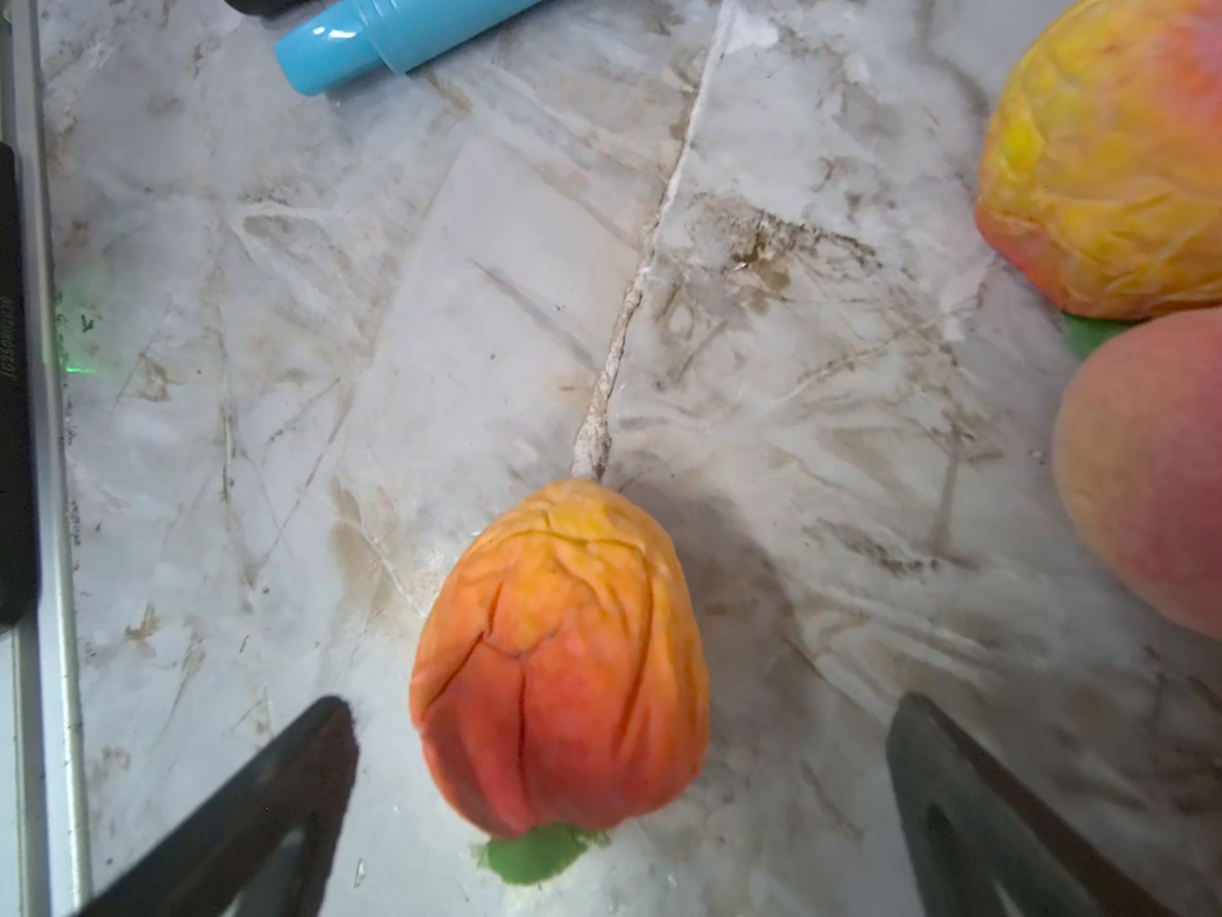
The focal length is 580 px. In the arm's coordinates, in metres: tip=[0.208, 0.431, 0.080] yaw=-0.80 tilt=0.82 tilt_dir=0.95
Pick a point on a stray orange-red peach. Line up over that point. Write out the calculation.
Stray orange-red peach: at (560, 599)
Going straight down, the gripper lands at: (632, 720)
Offset right in the picture ≈ -0.014 m
Offset up in the picture ≈ 0.020 m
Picture right, in the arm's axes = (cos(yaw), sin(yaw)) = (cos(-0.80), sin(-0.80)) = (0.697, -0.717)
Picture up, in the arm's axes = (-sin(yaw), cos(yaw)) = (0.717, 0.697)
Move = offset right × picture right + offset up × picture up = -0.014 × (0.697, -0.717) + 0.020 × (0.717, 0.697) = (0.005, 0.024) m
Goal = tip + move = (0.208, 0.431) + (0.005, 0.024) = (0.213, 0.455) m
Distance to move = √(0.005² + 0.024²) = 0.025 m
Lined up before the move (within 0.02 m)? 0.025 ≥ 0.02, so no
